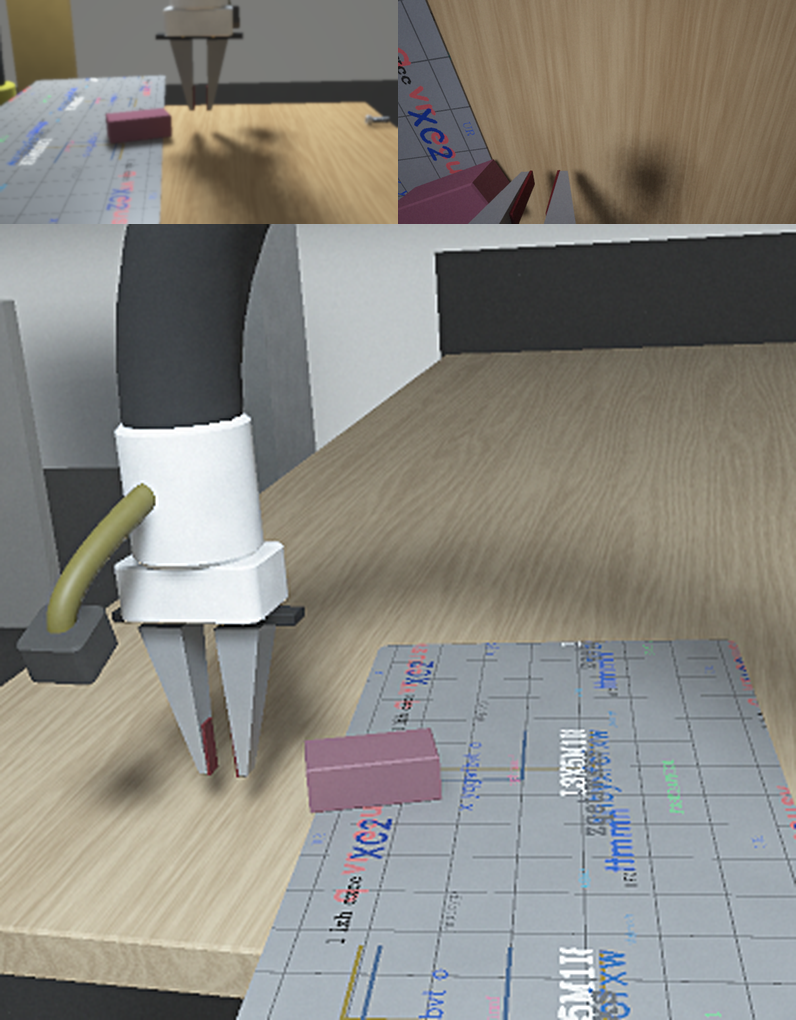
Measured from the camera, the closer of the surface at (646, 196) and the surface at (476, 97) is the surface at (476, 97).
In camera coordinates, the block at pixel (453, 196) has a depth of 11.3 cm.
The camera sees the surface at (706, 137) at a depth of 13.1 cm.
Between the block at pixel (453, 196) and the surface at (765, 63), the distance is 21.3 cm.
